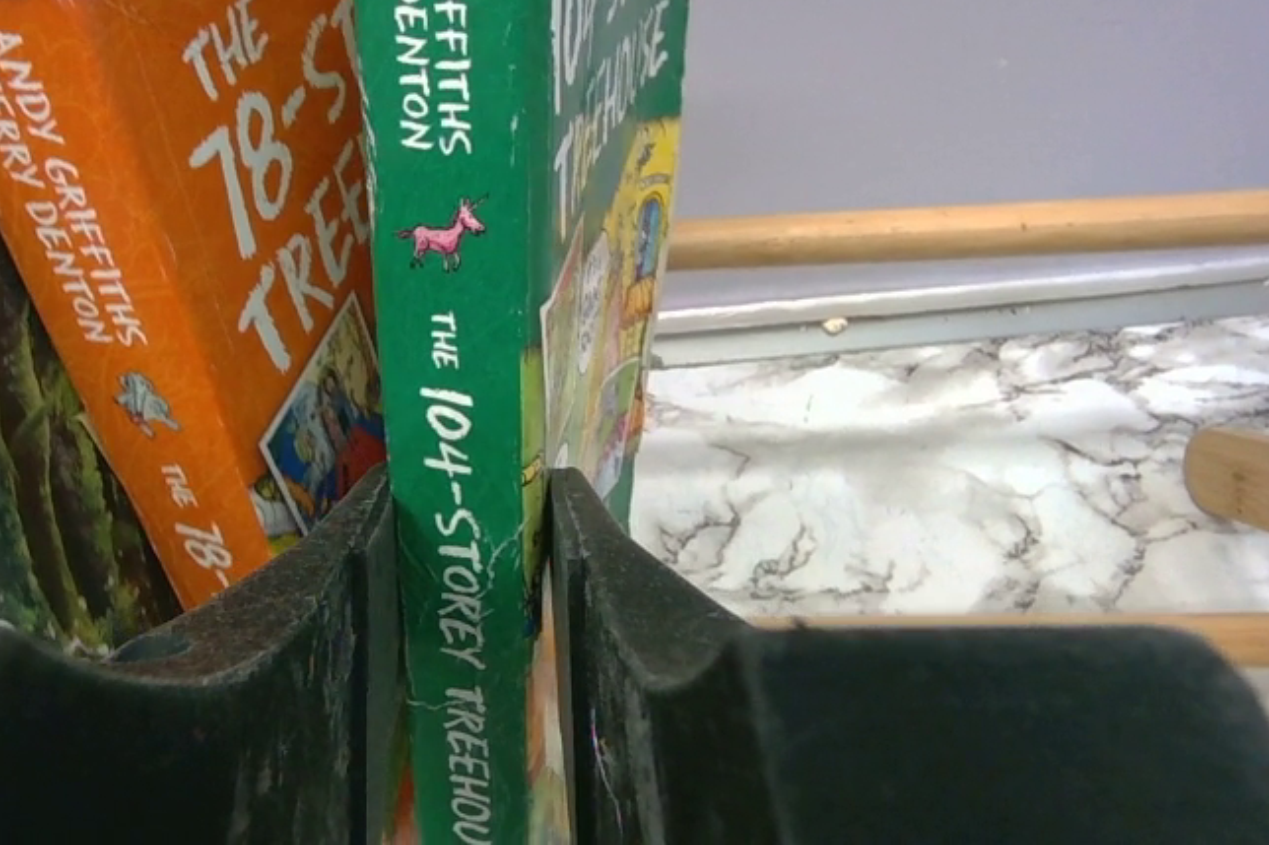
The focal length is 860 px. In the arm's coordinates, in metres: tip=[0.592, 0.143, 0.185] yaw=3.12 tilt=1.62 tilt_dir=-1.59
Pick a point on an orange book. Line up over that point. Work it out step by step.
Orange book: at (134, 56)
Spot straight below the gripper: (475, 483)
Offset right in the image ≈ -0.026 m
Offset up in the image ≈ 0.005 m
Image right, in the arm's axes = (cos(yaw), sin(yaw)) = (cos(3.12), sin(3.12)) = (-1.000, 0.022)
Image up, in the arm's axes = (-sin(yaw), cos(yaw)) = (-0.022, -1.000)
Move = offset right · image right + offset up · image up = -0.026 · (-1.000, 0.022) + 0.005 · (-0.022, -1.000) = (0.026, -0.006) m
Goal = tip + move = (0.592, 0.143) + (0.026, -0.006) = (0.618, 0.137) m
Length of the move = √(0.026² + (-0.006)²) = 0.027 m
Lined up to begin with (within 0.02 m)? 0.027 ≥ 0.02, so no
